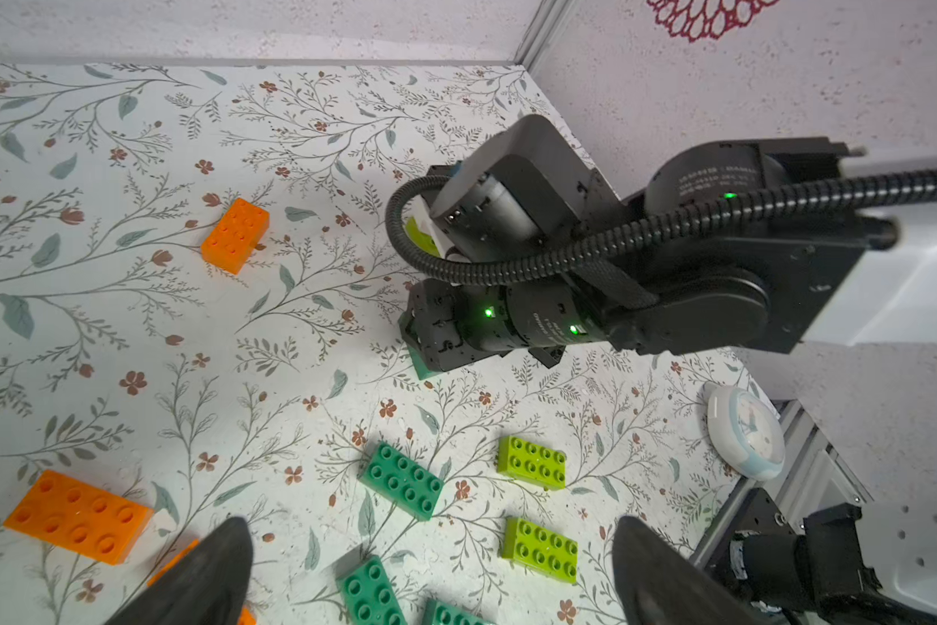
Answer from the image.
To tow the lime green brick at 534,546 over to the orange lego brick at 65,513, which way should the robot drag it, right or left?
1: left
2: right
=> 1
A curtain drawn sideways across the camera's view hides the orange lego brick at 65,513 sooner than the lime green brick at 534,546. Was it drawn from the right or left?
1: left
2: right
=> 1
